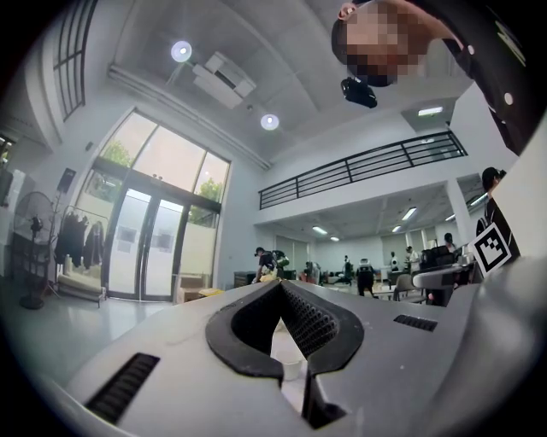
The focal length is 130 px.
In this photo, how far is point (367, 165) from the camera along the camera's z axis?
2.607 m

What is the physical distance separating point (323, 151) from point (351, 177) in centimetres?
128.8

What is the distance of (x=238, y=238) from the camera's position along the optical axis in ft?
11.925

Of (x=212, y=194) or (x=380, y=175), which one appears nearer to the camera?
(x=380, y=175)

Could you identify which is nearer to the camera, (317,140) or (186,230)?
(186,230)

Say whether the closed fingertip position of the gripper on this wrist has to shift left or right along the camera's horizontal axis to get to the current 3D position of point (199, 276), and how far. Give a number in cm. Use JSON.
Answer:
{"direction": "left", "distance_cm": 183.0}

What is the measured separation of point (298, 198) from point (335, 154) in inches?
63.76

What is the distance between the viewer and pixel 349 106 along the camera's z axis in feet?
10.391

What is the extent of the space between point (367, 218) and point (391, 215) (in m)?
0.902

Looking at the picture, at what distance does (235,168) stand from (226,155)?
511mm

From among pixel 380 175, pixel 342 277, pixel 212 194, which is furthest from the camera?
pixel 342 277

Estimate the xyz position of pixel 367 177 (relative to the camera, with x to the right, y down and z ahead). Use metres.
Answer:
(2.049, -0.891, 2.481)

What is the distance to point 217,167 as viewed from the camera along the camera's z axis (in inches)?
150.06

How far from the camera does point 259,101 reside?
10.648 ft

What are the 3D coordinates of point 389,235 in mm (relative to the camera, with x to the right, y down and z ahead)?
(5403, 852, 5012)

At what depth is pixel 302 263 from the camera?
248.26 inches

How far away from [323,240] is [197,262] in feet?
19.264

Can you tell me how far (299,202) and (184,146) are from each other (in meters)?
3.660

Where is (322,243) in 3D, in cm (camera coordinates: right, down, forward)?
(245.5, 140.4, 659.6)

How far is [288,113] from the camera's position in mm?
3648

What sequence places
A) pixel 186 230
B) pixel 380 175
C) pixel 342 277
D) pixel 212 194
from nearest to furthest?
1. pixel 380 175
2. pixel 186 230
3. pixel 212 194
4. pixel 342 277

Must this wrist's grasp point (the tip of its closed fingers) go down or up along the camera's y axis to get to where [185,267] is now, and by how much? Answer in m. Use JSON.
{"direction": "down", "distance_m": 1.133}

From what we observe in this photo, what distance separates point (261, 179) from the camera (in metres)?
4.876

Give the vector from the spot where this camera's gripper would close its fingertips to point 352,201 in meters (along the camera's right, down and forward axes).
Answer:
(1.607, -0.387, 2.398)

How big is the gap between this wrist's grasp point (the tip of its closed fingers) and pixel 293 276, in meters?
5.059

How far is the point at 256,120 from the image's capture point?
149.96 inches

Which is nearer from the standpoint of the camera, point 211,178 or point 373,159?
point 373,159
